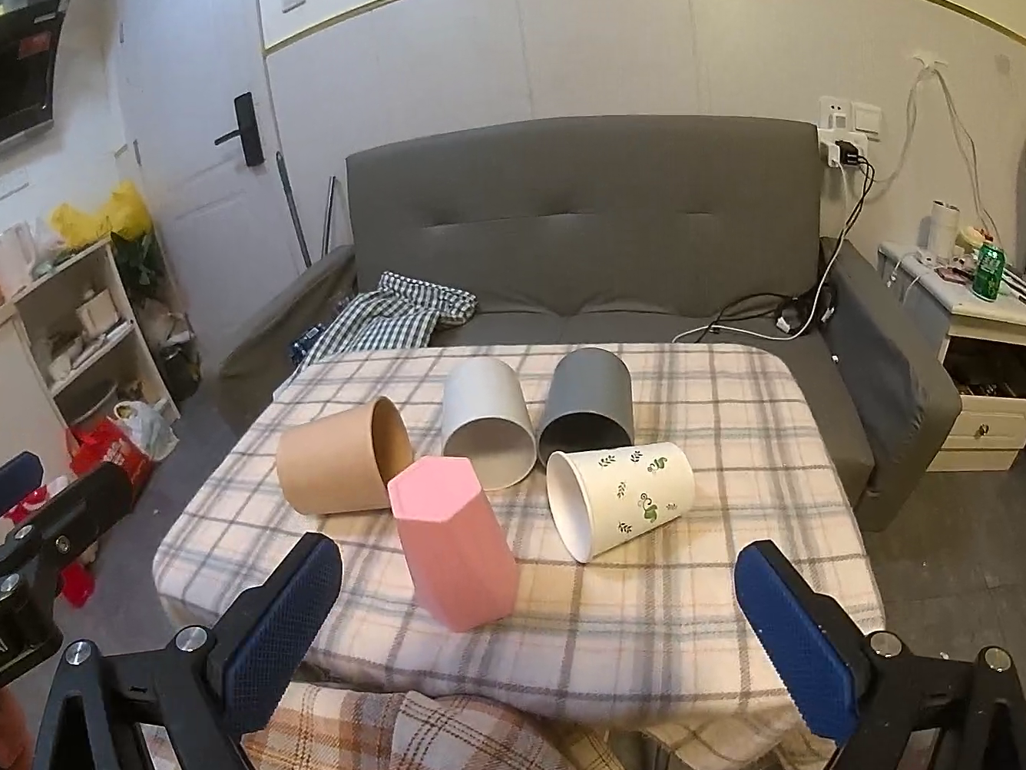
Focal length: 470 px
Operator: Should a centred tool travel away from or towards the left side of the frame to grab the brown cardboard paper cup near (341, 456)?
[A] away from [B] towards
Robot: [B] towards
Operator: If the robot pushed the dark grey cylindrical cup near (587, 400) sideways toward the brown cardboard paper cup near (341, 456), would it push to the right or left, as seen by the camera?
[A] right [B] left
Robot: [B] left
